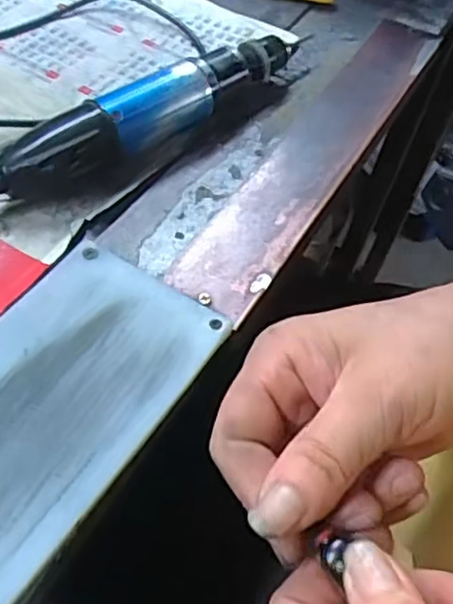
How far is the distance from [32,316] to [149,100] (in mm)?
146

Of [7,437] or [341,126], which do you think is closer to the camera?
[7,437]

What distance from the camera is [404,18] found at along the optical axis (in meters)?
0.517

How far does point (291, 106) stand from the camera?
44.0 centimetres

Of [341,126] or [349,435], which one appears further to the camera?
[341,126]

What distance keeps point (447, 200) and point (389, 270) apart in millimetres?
1063

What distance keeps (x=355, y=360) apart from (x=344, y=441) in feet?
0.095

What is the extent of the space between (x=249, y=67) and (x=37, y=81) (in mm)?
146

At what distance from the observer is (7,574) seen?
0.806 feet

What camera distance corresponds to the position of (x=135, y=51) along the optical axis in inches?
18.21

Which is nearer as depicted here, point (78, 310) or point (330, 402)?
point (330, 402)

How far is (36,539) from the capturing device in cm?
25.4

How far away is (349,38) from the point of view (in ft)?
1.625

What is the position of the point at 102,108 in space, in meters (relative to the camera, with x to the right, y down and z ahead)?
(-0.070, -0.109, 0.361)

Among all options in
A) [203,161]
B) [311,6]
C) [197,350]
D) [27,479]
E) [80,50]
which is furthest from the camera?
[311,6]

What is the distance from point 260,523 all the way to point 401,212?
97.3 centimetres

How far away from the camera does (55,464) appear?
26.9cm

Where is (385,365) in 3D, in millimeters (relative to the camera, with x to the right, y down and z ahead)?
(52, 21, 216)

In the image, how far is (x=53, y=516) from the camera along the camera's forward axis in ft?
0.849

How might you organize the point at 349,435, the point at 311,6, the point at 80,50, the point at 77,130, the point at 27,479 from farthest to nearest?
the point at 311,6
the point at 80,50
the point at 77,130
the point at 27,479
the point at 349,435

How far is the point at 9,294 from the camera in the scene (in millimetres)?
322

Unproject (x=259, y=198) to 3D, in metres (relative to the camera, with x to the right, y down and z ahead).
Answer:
(0.019, -0.061, 0.380)

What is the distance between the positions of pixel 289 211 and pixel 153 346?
122 mm
